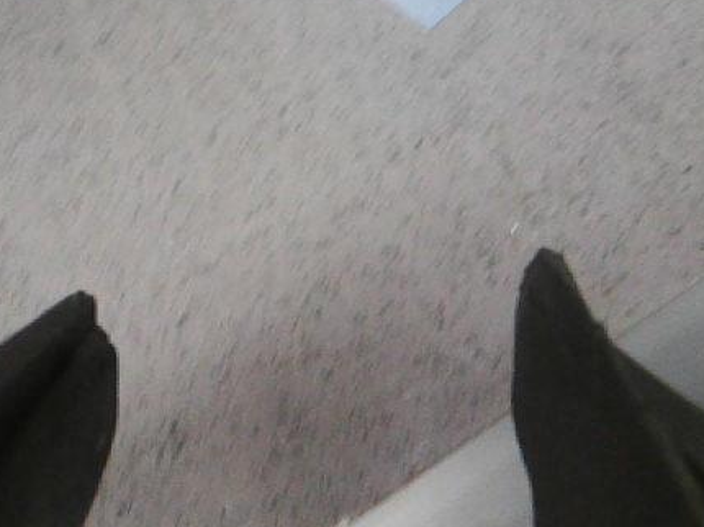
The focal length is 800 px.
Query: Tell me the distance from the viewpoint to the speckled grey tabletop at (131, 146).
a: 2.6in b: 7.7in c: 4.4in d: 13.5in
Result: d
Query: For point (33, 63) and point (94, 326), whose distance to the camera is larger?
a: point (94, 326) b: point (33, 63)
Result: b
Query: Farther one, point (550, 390) or point (347, 143)?
a: point (347, 143) b: point (550, 390)
Result: a
Query: I want to know how far point (431, 354) is from the camera.
a: 12.6in b: 24.0in c: 46.0in d: 6.6in
Result: a
Query: What's the camera depth reading for point (400, 46)?
a: 14.2in b: 9.5in
Result: a
Query: Range to point (123, 9)?
a: 10.0in b: 7.0in c: 4.9in d: 14.3in
Result: d
